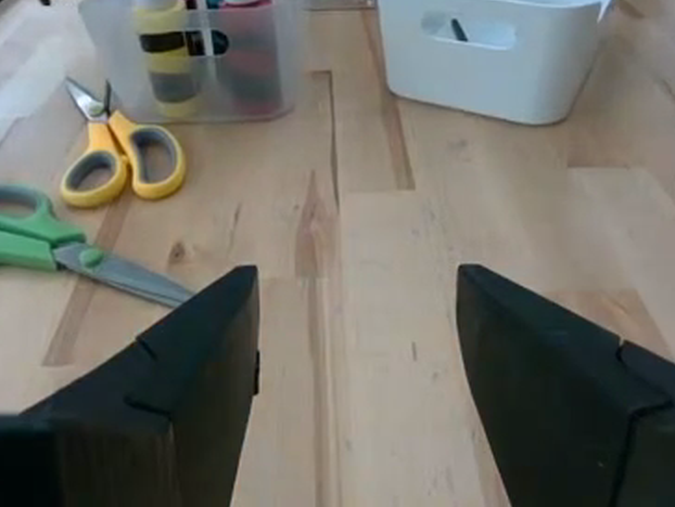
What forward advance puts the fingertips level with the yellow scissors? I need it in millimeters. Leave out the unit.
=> 271
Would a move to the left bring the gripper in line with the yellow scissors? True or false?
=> true
